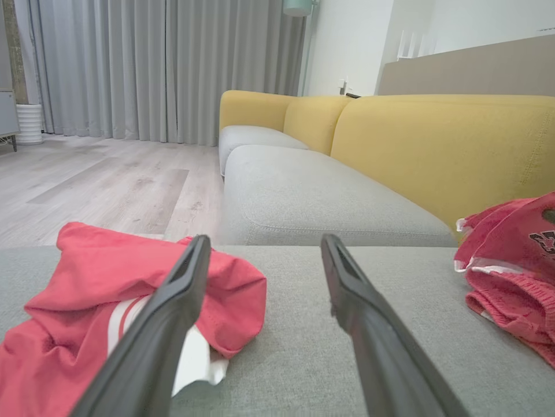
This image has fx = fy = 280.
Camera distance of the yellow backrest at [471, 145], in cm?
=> Around 78.0cm.
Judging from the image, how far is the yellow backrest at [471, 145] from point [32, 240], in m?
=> Around 1.517m.
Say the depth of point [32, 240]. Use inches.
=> Around 39.9in.
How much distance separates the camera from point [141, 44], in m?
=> Around 3.029m.
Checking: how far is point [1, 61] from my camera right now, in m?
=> Around 2.359m.
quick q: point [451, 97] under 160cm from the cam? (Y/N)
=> Y.
